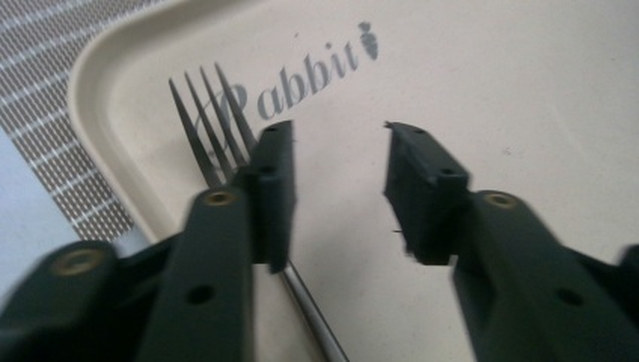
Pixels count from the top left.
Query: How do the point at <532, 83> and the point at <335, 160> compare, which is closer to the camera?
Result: The point at <335, 160>.
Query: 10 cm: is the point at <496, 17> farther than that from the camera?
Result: Yes.
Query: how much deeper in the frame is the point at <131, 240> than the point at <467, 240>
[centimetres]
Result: 4.0 cm.
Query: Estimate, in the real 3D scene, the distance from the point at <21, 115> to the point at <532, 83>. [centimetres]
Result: 23.4 cm.
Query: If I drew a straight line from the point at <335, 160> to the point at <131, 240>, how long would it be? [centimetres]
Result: 8.4 cm.
